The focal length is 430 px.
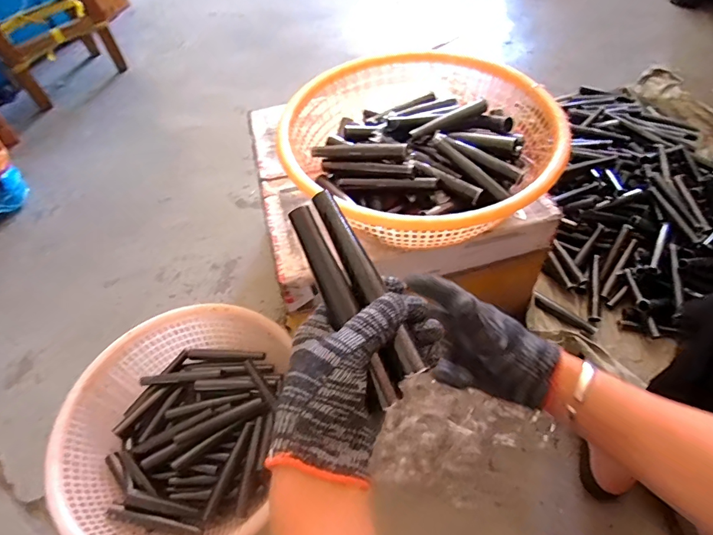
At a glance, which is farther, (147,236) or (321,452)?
(147,236)

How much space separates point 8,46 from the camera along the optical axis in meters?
1.278

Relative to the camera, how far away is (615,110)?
1.174 meters

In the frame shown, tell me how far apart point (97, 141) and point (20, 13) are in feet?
1.709

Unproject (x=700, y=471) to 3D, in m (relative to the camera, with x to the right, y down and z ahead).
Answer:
(0.250, 0.148, 0.310)

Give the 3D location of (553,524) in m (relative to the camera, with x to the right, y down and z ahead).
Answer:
(0.310, 0.403, 0.674)

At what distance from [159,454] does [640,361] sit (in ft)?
2.838

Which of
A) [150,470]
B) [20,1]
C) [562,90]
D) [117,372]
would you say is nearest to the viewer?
[150,470]

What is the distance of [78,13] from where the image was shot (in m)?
1.466

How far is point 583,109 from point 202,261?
109.9cm

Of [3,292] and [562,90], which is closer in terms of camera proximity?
[3,292]

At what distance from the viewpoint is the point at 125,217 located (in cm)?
111.0

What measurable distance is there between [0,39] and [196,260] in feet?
3.087

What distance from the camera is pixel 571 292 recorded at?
0.905 meters

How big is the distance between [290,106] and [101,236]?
0.685 meters

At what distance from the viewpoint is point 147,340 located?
0.807 meters

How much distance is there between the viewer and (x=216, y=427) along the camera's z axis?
29.09 inches

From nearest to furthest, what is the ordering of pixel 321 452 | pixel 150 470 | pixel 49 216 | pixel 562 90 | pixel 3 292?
pixel 321 452, pixel 150 470, pixel 3 292, pixel 49 216, pixel 562 90

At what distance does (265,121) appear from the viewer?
85.1 centimetres

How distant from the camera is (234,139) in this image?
4.192 ft

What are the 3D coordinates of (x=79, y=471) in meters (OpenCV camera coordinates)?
(-0.433, 0.320, 0.689)

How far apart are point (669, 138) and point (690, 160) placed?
0.536ft
